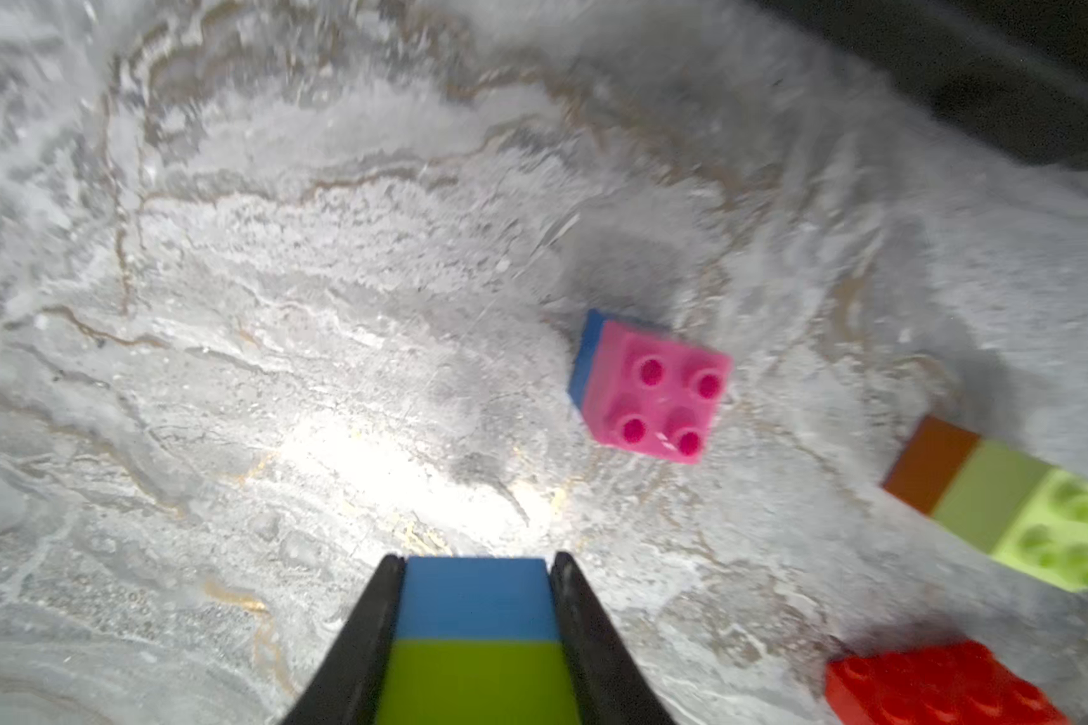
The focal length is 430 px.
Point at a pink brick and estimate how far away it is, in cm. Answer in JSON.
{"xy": [657, 383], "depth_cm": 11.5}
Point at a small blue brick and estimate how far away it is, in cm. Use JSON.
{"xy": [467, 599], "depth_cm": 7.7}
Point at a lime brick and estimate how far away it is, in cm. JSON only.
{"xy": [450, 681], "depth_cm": 6.4}
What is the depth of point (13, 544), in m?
0.168
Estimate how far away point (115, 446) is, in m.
0.159
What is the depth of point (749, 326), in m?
0.153
